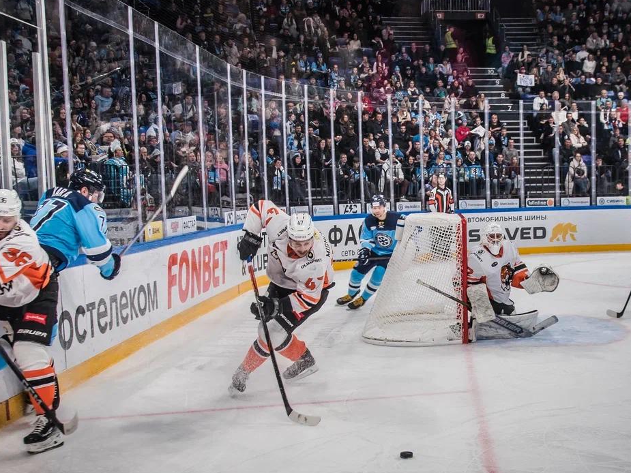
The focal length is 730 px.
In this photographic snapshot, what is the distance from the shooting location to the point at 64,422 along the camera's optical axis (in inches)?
155

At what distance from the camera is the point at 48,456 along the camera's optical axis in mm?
3584

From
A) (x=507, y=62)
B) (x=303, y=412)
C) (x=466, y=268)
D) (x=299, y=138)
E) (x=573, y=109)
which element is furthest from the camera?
(x=507, y=62)

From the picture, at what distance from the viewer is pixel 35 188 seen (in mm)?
4833

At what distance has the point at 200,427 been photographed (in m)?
4.01

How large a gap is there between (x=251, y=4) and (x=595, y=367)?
13256 mm

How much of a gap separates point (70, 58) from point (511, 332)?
4.10 metres

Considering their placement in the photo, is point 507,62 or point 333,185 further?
point 507,62

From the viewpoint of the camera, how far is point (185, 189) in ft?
24.7

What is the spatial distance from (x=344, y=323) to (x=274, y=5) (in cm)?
1146

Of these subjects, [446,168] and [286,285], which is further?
[446,168]

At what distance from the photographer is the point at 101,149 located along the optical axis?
590 centimetres

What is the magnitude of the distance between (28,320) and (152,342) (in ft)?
8.00

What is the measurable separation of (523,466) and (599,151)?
1071 centimetres

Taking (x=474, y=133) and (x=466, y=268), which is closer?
(x=466, y=268)

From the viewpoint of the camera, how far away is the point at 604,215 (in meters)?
13.0

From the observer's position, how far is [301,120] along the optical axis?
414 inches

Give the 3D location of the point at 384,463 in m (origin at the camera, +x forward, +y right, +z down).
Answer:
(3.41, 0.32, 1.06)

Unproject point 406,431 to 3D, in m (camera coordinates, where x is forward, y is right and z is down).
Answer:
(3.86, 0.48, 1.03)

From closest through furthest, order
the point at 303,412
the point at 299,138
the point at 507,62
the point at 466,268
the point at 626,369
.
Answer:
the point at 303,412
the point at 626,369
the point at 466,268
the point at 299,138
the point at 507,62

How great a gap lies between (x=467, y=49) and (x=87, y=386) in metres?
16.1

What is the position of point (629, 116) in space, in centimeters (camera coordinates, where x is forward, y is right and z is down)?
(1267, 544, -207)

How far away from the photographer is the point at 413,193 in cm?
1183
